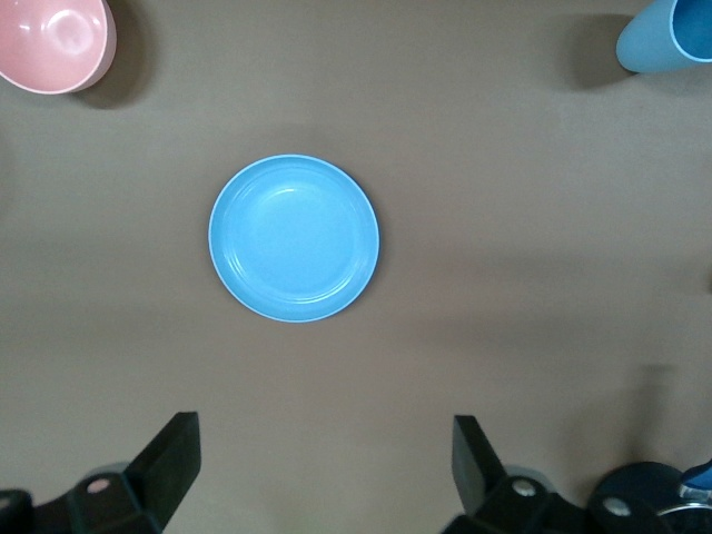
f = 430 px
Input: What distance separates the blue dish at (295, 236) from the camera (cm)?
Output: Roughly 51.8 cm from the viewpoint.
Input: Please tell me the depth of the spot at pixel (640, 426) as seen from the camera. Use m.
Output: I'd say 0.581 m.
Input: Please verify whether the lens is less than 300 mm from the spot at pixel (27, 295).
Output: No.
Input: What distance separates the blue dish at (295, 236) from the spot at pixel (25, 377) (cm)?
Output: That's roughly 41.8 cm.
